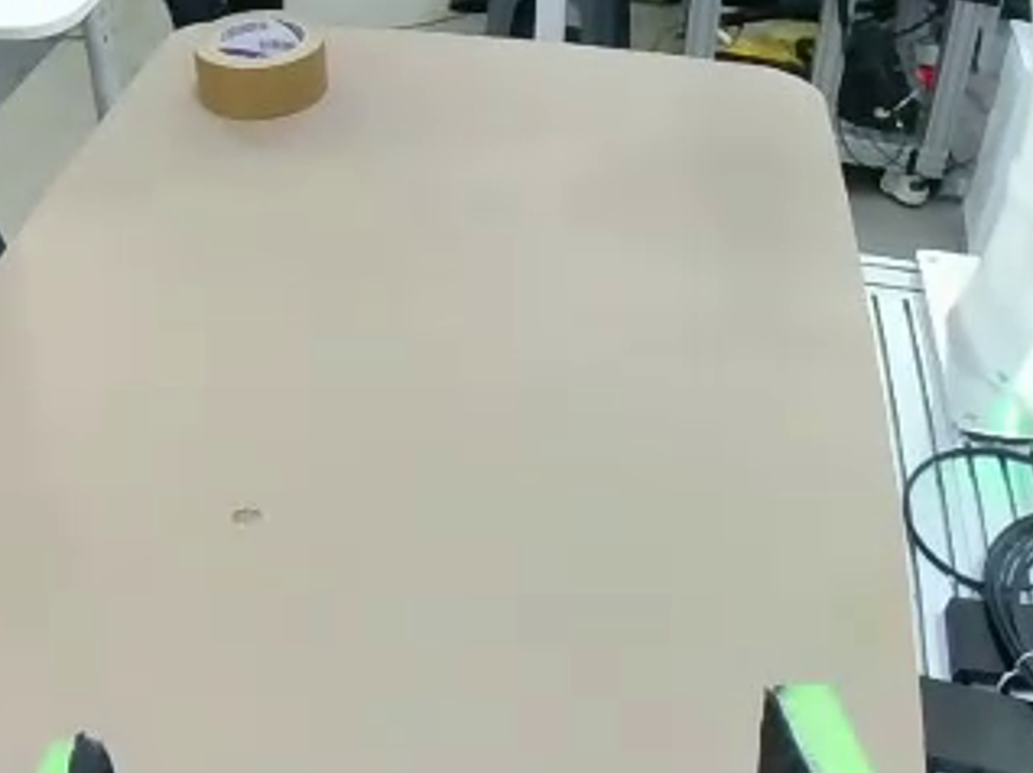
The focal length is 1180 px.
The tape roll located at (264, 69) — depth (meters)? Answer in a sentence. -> The camera is separated from the tape roll located at (264, 69) by 0.892 meters.
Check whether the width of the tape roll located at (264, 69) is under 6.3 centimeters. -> no
